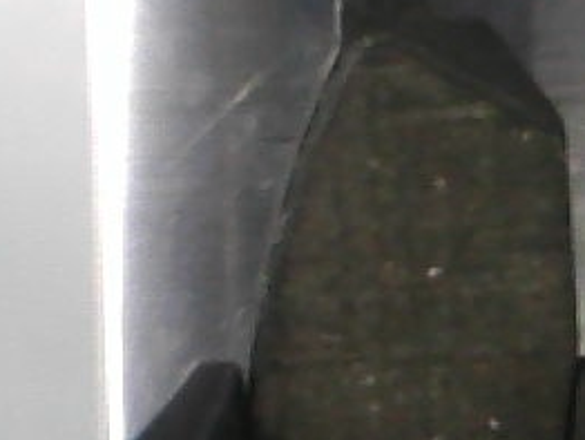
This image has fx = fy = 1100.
the depth at the spot at [465, 331], in centimetres? Return JSON. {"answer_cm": 11.4}
How much farther than the spot at [432, 378] is the spot at [208, 121] from the camera, in centimetres? Return JSON. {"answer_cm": 9.0}
Less than 21 centimeters from the camera: is that where the spot at [215, 369] is? Return JSON. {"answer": true}
Looking at this photo, what's the depth of the spot at [141, 68], in centimetres? Return JSON. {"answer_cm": 20.4}
Estimate depth: the spot at [454, 287]. Report lengths in centimetres. Return JSON. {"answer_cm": 11.5}
Give the 3D distance separating the spot at [454, 287] and the spot at [465, 331]. Report lengths in centimetres. Return JSON. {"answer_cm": 0.5}
If you measured straight from the spot at [436, 85] to the spot at [208, 121] with a ruler, what would you get, in centimetres? Return JSON. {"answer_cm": 9.4}
